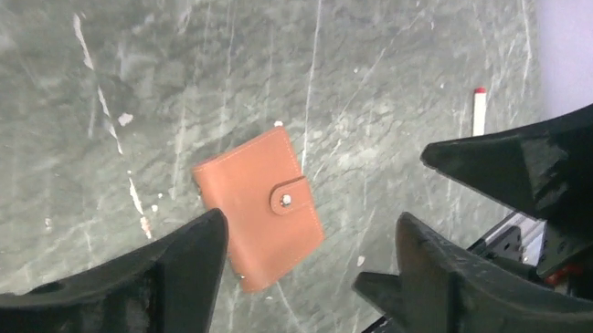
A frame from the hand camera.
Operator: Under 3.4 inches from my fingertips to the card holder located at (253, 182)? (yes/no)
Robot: no
